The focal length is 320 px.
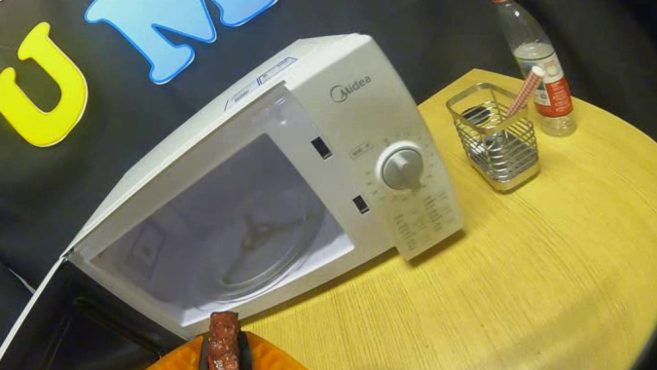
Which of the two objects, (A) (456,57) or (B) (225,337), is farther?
(A) (456,57)

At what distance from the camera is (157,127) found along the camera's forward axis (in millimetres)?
614

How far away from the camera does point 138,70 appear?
0.55 metres

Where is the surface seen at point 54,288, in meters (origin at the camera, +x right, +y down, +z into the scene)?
(-0.261, 0.117, 0.209)

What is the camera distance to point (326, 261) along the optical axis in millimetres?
324

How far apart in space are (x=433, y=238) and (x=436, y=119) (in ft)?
1.01

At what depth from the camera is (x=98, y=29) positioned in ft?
1.60

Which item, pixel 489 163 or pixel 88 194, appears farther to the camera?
pixel 88 194

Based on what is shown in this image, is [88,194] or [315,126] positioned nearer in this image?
[315,126]

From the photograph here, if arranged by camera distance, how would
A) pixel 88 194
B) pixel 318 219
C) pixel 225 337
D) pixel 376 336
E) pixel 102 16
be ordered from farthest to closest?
pixel 88 194, pixel 102 16, pixel 318 219, pixel 376 336, pixel 225 337

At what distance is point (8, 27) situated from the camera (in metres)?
0.40

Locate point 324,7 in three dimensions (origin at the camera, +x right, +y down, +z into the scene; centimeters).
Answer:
(2.7, -41.9, 57.1)

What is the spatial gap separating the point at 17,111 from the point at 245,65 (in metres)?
0.60

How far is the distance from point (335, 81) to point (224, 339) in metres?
0.18

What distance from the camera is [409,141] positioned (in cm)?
24.1

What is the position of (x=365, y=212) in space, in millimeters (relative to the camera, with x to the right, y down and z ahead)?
(35, 28, 292)

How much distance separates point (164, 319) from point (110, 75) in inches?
23.32

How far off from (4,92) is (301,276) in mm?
876

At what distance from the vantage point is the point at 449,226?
29.7 cm

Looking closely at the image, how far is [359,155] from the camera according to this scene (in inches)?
9.42

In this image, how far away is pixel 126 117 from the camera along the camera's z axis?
0.59 metres

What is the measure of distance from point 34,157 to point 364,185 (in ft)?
2.66

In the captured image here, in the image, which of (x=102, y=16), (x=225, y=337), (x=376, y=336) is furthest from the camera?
(x=102, y=16)
